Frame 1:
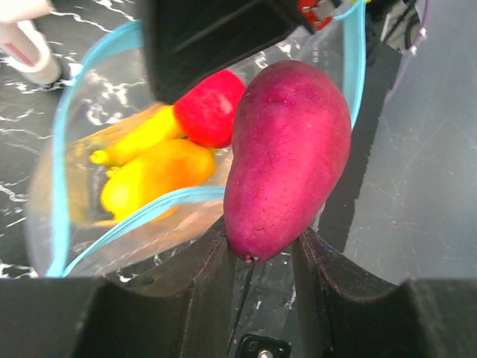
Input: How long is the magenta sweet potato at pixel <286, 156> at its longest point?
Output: Probably 7.5 cm.
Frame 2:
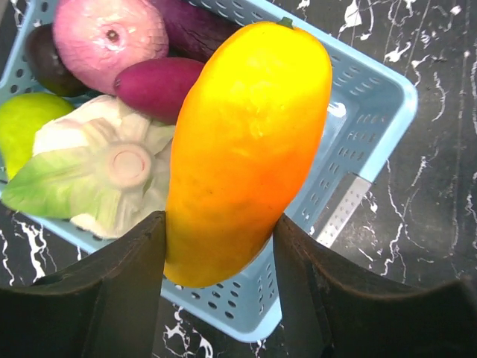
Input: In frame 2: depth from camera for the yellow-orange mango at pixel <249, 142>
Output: 10.3 cm, roughly.
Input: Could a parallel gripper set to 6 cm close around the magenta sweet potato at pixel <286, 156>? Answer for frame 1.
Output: Yes.
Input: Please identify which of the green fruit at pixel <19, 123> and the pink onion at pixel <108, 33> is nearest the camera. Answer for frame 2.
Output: The closer one is the pink onion.
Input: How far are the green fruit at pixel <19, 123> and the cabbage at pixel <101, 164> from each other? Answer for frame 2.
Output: Around 8.4 cm, point to point.
